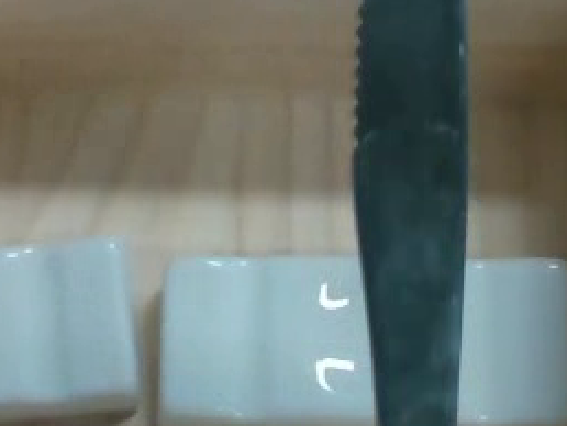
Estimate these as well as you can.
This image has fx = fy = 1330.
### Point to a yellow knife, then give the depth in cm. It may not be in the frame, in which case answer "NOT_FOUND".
NOT_FOUND

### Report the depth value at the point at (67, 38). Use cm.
Approximately 36.1 centimeters

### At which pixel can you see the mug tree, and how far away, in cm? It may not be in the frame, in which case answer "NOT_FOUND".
NOT_FOUND

